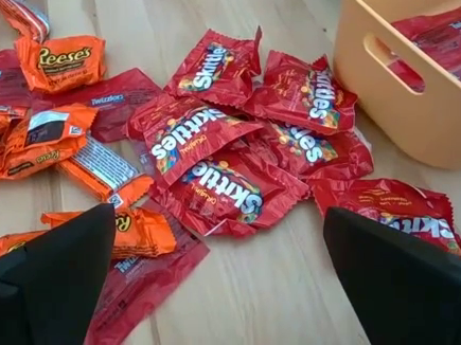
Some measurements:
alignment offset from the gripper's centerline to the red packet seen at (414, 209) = 12cm right and 4cm down
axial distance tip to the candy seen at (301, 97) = 14cm
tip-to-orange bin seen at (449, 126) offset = 13cm right, 1cm up and 8cm forward
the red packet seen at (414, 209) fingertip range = 15cm
